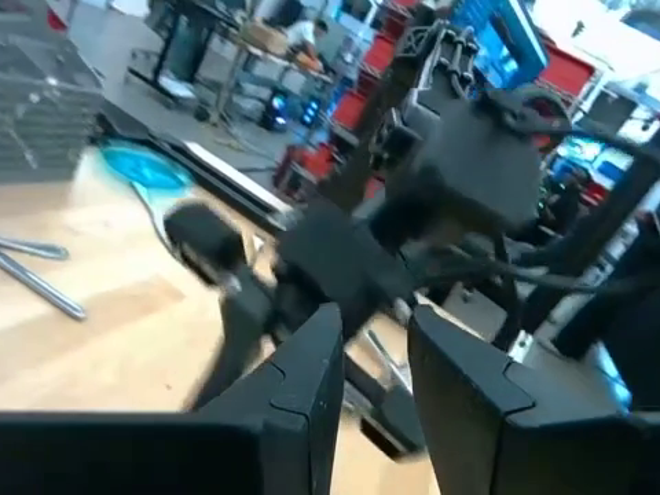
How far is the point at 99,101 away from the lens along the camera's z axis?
57.6cm

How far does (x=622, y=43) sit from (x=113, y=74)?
14.047 ft

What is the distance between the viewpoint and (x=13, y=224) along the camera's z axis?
19.01 inches

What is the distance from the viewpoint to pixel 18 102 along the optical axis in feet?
1.595

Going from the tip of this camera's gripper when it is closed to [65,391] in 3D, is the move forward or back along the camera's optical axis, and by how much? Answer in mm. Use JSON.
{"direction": "forward", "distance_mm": 238}

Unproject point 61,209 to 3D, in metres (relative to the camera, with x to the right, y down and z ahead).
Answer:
(-0.333, -0.047, 0.552)

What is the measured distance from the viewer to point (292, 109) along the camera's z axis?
4.748 meters

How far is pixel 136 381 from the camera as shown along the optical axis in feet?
1.279

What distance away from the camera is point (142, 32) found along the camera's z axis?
419.9cm

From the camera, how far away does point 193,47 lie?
13.407ft

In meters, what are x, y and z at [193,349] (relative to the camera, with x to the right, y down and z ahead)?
(-0.141, 0.106, 0.460)

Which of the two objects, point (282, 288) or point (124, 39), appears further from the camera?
point (124, 39)

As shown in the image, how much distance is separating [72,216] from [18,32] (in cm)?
22.4

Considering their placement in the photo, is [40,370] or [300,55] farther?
[300,55]

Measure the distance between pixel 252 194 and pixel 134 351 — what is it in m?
0.491

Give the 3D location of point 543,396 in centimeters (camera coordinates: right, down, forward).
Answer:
(3.1, 2.2, 6.4)

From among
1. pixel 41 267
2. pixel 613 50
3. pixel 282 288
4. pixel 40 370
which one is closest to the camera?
pixel 282 288

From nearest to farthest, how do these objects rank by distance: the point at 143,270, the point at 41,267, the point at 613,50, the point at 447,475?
1. the point at 447,475
2. the point at 41,267
3. the point at 143,270
4. the point at 613,50

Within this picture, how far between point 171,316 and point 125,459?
48.3 cm

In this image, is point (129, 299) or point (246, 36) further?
point (246, 36)

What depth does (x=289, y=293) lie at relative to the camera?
0.775 ft

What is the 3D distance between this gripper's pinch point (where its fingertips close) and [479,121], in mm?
156

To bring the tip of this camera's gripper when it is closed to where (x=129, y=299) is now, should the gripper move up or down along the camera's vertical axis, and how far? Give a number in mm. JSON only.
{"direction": "down", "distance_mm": 35}

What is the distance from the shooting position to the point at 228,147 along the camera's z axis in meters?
3.924

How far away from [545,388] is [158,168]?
79.4 cm

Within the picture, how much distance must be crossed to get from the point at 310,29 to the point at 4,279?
4.253 metres

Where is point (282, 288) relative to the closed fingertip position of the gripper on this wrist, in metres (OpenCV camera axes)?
(-0.036, 0.002, 0.130)
